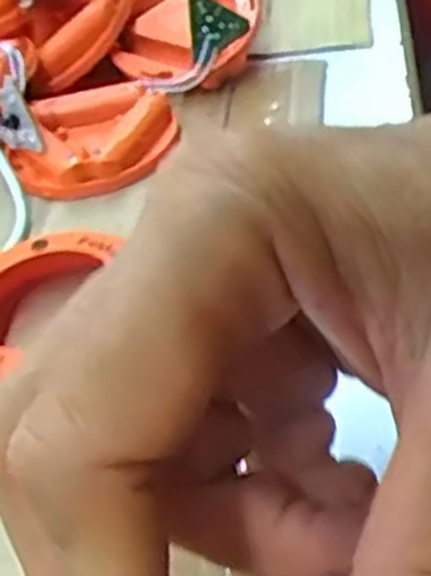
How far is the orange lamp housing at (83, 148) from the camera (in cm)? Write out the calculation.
Edge pixels: (8, 158), (178, 121)
Real span ~ 6.5 cm
Apparent span = sqrt((178 - 8)**2 + (158 - 121)**2) = 174 px
Focal length ~ 860 px
Depth = focal length * real span / apparent span = 860 * 6.5 / 174 = 32.1 cm
